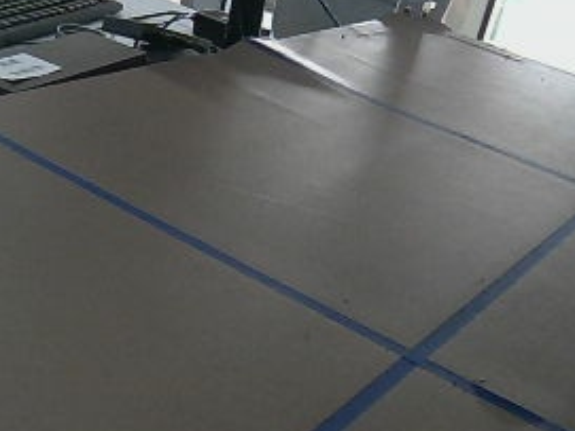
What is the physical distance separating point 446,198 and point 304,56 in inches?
13.23

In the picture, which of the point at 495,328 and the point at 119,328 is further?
the point at 495,328

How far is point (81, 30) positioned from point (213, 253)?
0.599 meters

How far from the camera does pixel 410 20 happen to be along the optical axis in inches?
51.51

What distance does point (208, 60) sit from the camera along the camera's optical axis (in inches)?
38.56

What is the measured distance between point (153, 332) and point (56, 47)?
0.554 m

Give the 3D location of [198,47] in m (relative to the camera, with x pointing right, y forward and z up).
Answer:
(-0.105, 1.169, 0.196)

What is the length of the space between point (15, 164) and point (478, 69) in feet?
2.177

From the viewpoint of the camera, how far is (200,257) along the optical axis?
61.2 cm

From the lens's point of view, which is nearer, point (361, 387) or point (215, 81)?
point (361, 387)

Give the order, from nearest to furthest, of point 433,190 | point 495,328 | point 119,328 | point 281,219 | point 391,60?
point 119,328 < point 495,328 < point 281,219 < point 433,190 < point 391,60

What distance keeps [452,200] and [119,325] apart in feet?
1.169

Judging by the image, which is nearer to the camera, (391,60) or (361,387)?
(361,387)

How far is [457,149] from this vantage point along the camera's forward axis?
90.5cm

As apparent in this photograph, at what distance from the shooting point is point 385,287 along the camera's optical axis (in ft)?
2.069

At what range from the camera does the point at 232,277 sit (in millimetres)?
598

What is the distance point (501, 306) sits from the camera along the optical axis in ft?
2.122

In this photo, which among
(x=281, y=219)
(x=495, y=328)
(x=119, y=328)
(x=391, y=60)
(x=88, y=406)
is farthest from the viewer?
(x=391, y=60)

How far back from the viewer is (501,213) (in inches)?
31.19

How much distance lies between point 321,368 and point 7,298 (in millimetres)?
173

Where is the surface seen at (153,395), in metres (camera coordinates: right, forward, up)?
(-0.065, 0.472, -0.088)

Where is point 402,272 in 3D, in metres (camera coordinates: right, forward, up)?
(0.076, 0.659, -0.038)

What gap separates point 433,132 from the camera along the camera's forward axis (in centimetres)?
93.3
